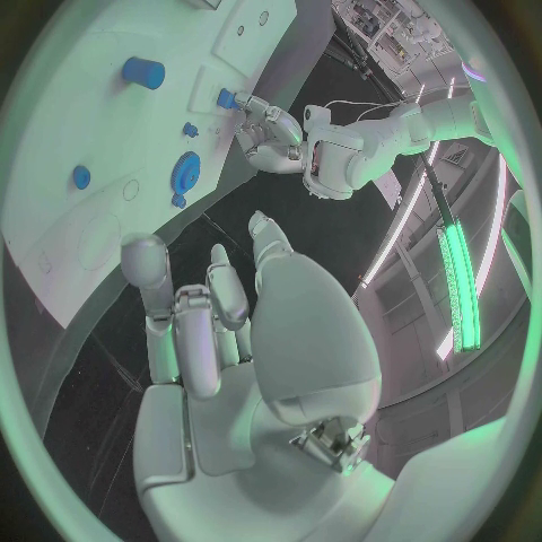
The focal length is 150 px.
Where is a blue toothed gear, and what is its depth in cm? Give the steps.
Location: (185, 174)
Edge pixels: (176, 193), (195, 154)
Apparent span = √((195 - 176)² + (193 - 154)²) = 43 px
Real span ≈ 5.9 cm
Distance from the camera = focal length × real span / apparent span = 150 × 5.9 / 43 = 20.6 cm
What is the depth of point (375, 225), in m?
0.970
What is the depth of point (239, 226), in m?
0.996
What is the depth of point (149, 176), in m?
0.146
